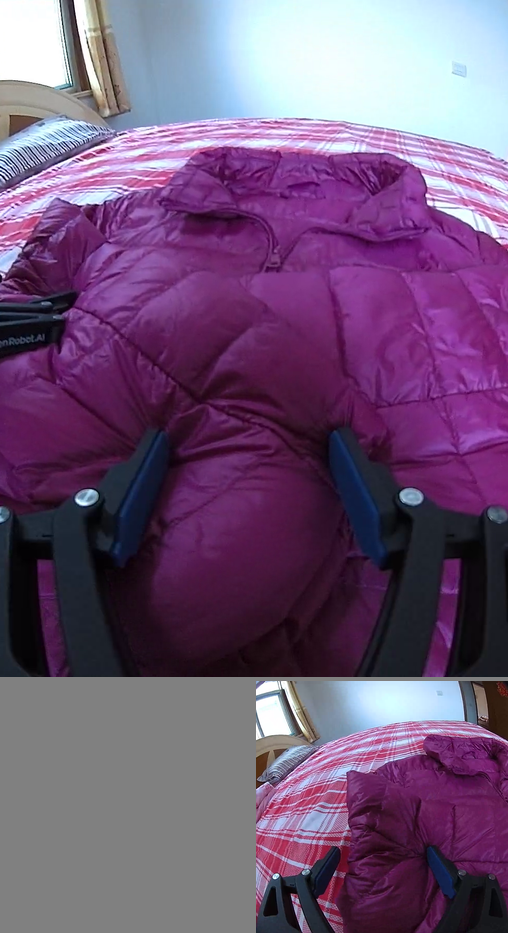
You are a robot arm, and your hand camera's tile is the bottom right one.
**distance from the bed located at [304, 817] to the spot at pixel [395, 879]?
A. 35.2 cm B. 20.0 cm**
B

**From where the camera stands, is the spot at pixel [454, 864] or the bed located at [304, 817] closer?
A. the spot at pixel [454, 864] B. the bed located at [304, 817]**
A

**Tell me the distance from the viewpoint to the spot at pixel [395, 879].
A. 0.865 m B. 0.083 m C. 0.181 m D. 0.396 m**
B

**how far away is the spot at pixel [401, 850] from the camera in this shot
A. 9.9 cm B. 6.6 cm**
A

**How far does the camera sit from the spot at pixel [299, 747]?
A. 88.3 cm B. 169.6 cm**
A

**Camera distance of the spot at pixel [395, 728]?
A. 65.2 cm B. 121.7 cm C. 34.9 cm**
A

